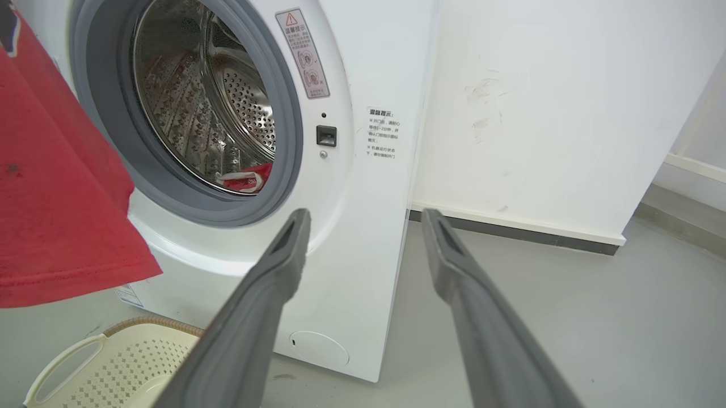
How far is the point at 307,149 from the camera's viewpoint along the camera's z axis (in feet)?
1.07

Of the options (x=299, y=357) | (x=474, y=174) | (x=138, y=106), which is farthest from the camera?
(x=474, y=174)

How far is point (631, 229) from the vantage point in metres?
1.02

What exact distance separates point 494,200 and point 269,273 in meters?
0.95

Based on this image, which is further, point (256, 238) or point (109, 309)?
point (109, 309)

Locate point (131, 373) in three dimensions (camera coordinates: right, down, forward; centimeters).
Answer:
(-41.2, 31.1, 47.7)

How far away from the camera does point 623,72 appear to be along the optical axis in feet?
2.15

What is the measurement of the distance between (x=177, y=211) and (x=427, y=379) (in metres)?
0.56

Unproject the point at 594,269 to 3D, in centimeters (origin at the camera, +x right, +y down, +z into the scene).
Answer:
(72.0, 21.2, 83.3)

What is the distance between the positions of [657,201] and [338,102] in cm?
148.5

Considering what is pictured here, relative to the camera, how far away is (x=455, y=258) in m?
0.08

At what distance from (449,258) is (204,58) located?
83.1 cm

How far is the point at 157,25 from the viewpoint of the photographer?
0.45m

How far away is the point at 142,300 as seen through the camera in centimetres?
59.3

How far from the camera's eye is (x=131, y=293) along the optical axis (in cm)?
59.0

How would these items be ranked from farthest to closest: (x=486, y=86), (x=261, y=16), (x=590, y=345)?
1. (x=486, y=86)
2. (x=590, y=345)
3. (x=261, y=16)

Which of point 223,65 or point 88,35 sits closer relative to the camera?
point 88,35

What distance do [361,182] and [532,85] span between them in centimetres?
68.1

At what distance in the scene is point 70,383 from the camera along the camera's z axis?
15.24 inches

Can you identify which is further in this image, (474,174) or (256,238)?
(474,174)

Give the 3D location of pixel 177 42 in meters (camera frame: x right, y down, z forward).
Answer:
(-0.387, -0.335, 0.576)

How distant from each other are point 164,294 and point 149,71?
16.87 inches

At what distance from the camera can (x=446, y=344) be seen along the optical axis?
0.62 meters
